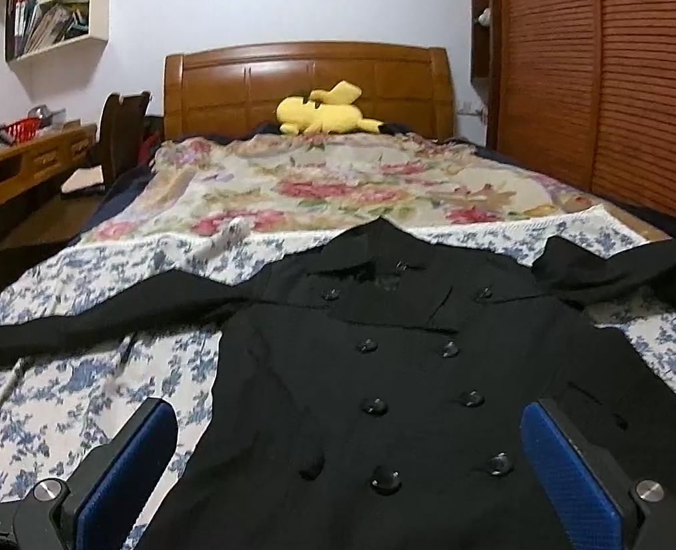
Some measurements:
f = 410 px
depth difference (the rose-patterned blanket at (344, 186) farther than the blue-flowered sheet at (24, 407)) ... 782 millimeters.
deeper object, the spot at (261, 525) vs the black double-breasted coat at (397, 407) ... The black double-breasted coat at (397, 407).
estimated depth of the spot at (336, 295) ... 502 millimeters.
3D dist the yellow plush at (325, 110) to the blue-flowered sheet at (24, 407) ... 1545 millimeters.
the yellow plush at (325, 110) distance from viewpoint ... 1604 millimeters.
